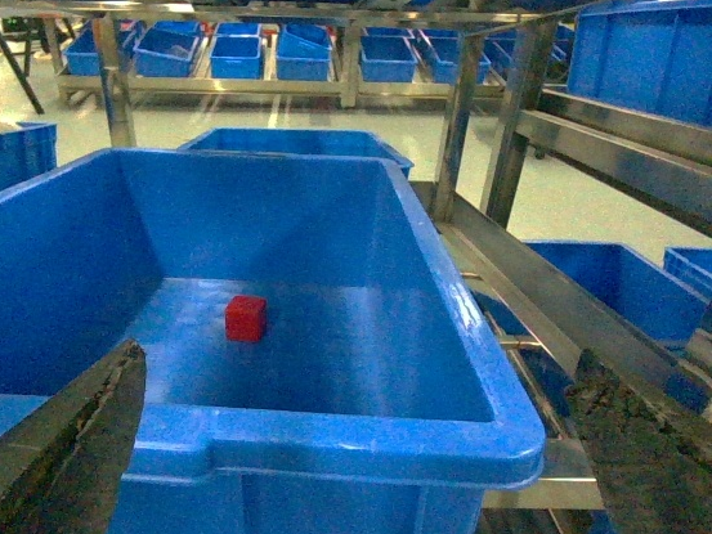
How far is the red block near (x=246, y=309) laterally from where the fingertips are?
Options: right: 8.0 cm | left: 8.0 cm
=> left: 8.0 cm
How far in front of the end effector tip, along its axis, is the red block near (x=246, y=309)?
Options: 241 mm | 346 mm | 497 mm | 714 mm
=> 346 mm
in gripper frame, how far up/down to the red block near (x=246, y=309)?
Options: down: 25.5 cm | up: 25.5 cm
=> down: 25.5 cm
